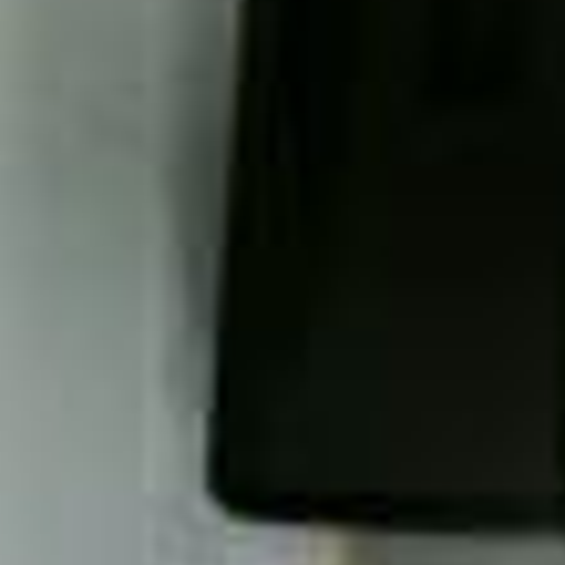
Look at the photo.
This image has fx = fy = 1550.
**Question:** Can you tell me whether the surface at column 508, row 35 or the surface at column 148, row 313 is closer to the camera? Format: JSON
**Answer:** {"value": "surface at column 508, row 35"}

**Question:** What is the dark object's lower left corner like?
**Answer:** The corner is slightly rounded.

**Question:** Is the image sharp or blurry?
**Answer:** Blurry

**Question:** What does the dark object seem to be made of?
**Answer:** Possibly smooth plastic

